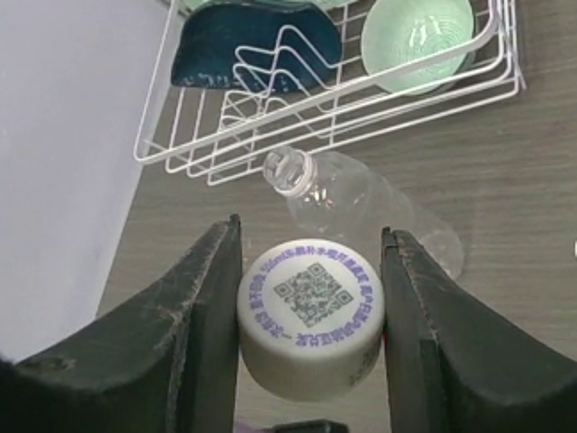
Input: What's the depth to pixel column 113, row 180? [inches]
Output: 39.3in
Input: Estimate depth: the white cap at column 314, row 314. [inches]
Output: 5.2in
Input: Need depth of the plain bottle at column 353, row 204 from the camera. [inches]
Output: 18.6in
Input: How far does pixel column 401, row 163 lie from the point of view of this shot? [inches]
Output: 25.8in
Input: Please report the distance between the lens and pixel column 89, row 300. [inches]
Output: 37.9in
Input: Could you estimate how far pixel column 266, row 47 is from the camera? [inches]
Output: 28.4in
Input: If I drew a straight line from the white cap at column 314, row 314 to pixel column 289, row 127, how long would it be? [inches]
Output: 22.5in
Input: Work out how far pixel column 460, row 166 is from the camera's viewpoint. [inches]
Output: 24.0in
